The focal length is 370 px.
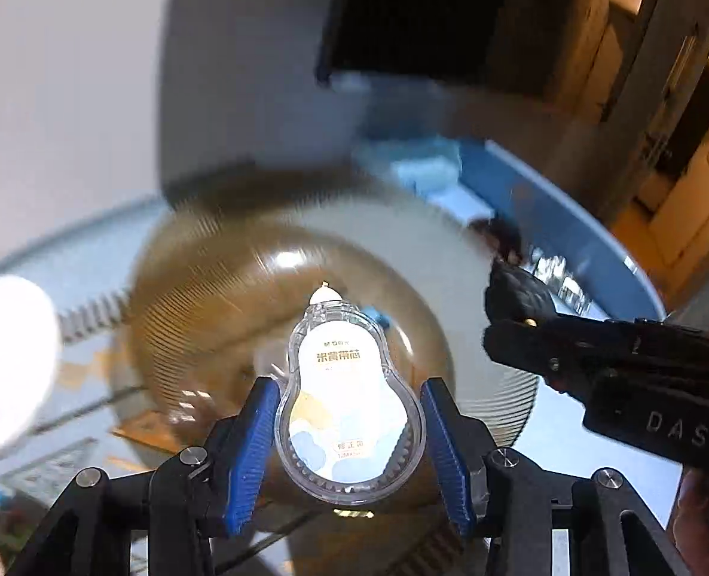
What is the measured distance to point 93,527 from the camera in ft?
0.145

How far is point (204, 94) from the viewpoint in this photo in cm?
27.0

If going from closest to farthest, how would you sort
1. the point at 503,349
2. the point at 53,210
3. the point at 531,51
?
the point at 503,349
the point at 53,210
the point at 531,51

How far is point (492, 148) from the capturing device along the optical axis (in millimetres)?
478

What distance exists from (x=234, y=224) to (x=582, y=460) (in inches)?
14.26

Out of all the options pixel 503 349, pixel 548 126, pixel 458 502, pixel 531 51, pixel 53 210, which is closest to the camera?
pixel 458 502

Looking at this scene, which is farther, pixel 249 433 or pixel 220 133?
pixel 220 133

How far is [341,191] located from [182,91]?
16.8cm

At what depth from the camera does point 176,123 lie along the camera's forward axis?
27.2cm

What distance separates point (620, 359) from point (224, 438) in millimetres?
114

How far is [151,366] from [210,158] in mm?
231

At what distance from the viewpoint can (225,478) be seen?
67 mm

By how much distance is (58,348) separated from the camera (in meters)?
0.205

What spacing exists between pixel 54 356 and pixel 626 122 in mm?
2070

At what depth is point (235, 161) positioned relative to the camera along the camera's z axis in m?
0.348

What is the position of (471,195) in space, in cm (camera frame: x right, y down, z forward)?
(17.6, -13.8, 51.8)

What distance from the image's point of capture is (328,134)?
40.2 centimetres

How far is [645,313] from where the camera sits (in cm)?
36.8

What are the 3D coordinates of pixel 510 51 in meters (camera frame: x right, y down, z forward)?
(0.173, -0.260, 0.316)

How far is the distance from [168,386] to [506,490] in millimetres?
173

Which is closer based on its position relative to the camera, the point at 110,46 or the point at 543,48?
the point at 110,46

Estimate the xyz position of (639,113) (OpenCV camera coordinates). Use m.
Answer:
(1.423, -0.865, 1.258)
